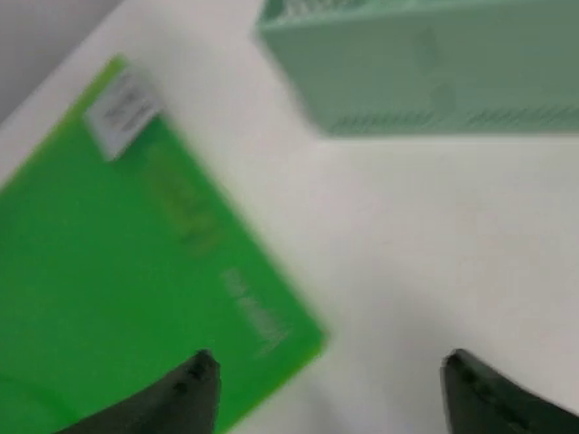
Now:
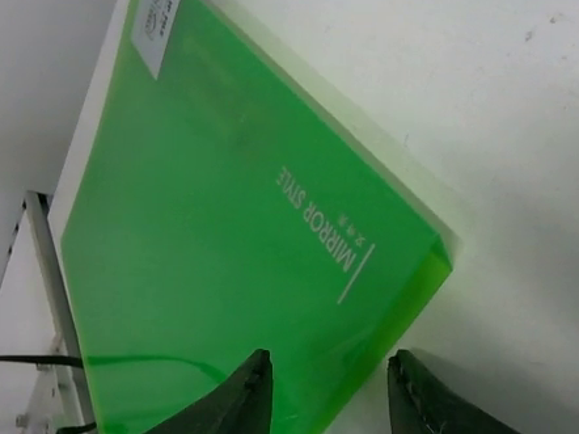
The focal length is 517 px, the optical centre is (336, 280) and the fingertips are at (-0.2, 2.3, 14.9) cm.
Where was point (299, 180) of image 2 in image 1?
[242, 279]
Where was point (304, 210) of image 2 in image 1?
[240, 298]
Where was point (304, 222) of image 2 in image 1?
[237, 306]
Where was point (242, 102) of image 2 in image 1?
[197, 213]
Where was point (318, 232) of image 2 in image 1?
[249, 314]
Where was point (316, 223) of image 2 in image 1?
[248, 308]
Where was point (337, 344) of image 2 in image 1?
[236, 387]
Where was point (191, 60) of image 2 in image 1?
[154, 165]
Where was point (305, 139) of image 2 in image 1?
[248, 258]
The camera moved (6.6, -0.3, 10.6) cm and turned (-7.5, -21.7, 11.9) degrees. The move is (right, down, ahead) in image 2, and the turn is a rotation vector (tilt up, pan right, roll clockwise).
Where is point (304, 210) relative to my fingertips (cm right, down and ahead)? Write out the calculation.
Same point in image 1: (240, 298)
Lens distortion: small
Corrected for the turn = (240, 298) rotated by (7.5, 21.7, -11.9) degrees = (436, 229)
Parallax in x = 436 − 304 = 132 px
Pixels from centre = 436 − 336 = 100 px
Depth = (focal length × move right − pixels from centre × move ahead) ÷ parallax = (517 × 6.6 − 100 × 10.6) ÷ 132 = (3412.2 − 1060) ÷ 132 = 2352.2 ÷ 132 = 17.8 cm
Right of the camera = (x − centre x) × depth ÷ focal length = (304 − 336) × 17.8 ÷ 517 = -1.1 cm
Down from the camera = (y − centre y) × depth ÷ focal length = (210 − 280) × 17.8 ÷ 517 = -2.4 cm
Offset = (right, down, depth) − fingertips = (-1.1, -2.4, 17.8) − (-0.2, 2.3, 14.9) = (-0.9, -4.7, 2.9) cm
Is that point where the fingertips would close? no
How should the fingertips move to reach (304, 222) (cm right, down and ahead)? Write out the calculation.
Same point in image 1: (237, 306)
Lens distortion: small
Corrected for the turn = (237, 306) rotated by (7.5, 21.7, -11.9) degrees = (434, 237)
Parallax in x = 434 − 304 = 130 px
Pixels from centre = 434 − 336 = 98 px
Depth = (focal length × move right − pixels from centre × move ahead) ÷ parallax = (517 × 6.6 − 98 × 10.6) ÷ 130 = (3412.2 − 1038.8) ÷ 130 = 2373.4 ÷ 130 = 18.3 cm
Right of the camera = (x − centre x) × depth ÷ focal length = (304 − 336) × 18.3 ÷ 517 = -1.1 cm
Down from the camera = (y − centre y) × depth ÷ focal length = (222 − 280) × 18.3 ÷ 517 = -2.1 cm
Offset = (right, down, depth) − fingertips = (-1.1, -2.1, 18.3) − (-0.2, 2.3, 14.9) = (-0.9, -4.4, 3.4) cm
Is that point where the fingertips would close? no
